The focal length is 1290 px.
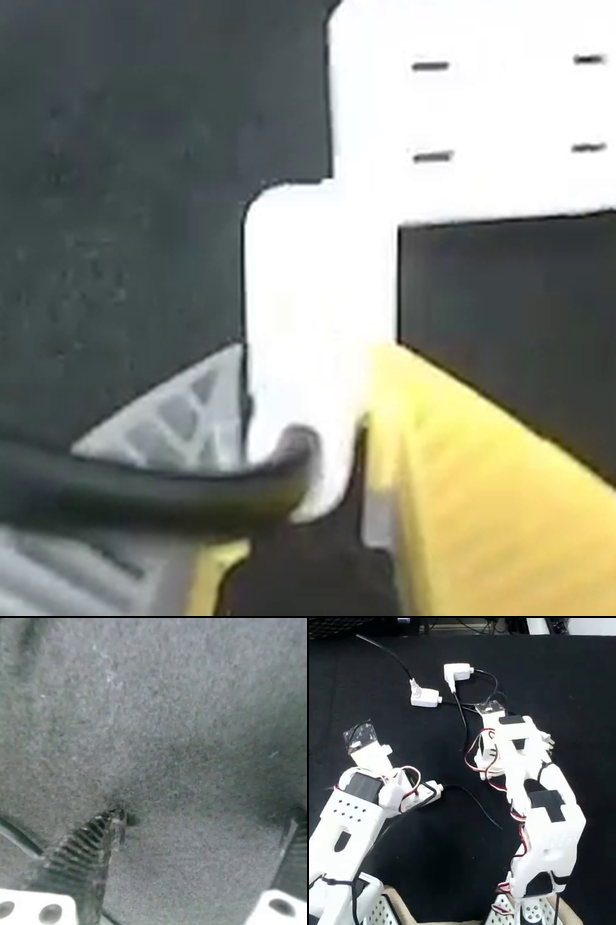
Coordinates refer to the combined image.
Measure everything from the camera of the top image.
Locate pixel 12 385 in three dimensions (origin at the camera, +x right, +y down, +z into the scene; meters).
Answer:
(-0.042, 0.011, 0.190)

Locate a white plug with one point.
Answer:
(325, 290)

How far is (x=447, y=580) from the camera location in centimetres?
9.9

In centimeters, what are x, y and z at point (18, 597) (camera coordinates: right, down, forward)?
(-2.0, 2.0, 9.5)

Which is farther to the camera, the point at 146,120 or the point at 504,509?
the point at 146,120

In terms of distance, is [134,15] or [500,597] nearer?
[500,597]

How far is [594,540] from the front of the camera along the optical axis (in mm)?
103

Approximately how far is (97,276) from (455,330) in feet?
0.18

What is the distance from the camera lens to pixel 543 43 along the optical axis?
16.4 centimetres

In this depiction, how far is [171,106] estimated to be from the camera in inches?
7.10

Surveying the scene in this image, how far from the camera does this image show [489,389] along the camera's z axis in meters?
0.20

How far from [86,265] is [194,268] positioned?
0.01 meters

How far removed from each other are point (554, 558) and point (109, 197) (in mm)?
101

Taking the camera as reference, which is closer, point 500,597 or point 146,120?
point 500,597

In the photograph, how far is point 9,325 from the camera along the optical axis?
7.35 inches

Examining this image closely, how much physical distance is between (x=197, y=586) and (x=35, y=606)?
13mm

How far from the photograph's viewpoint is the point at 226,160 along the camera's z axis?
18.4 cm

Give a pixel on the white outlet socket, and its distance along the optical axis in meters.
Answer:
[529,106], 0.166 meters

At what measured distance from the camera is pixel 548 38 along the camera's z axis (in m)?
0.16
